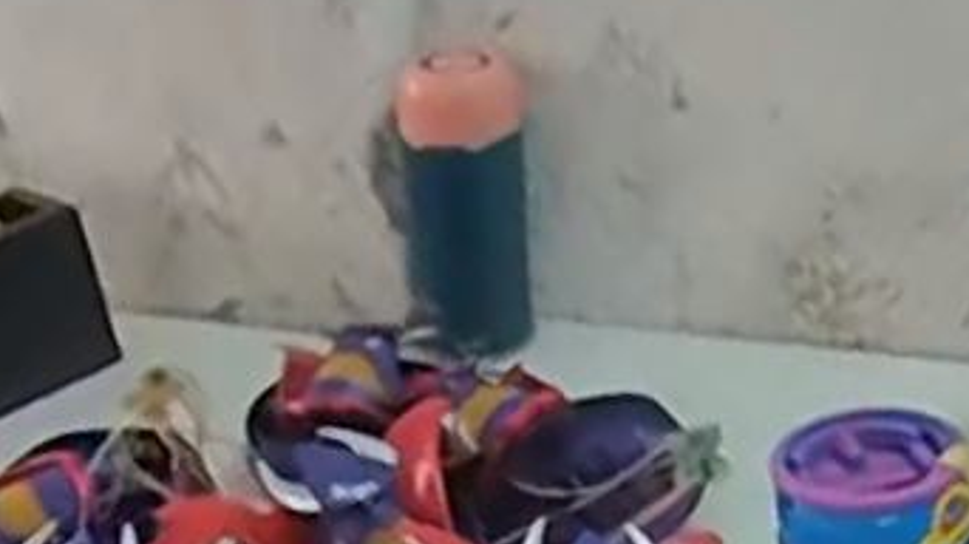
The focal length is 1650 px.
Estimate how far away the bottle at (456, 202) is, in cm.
91.4
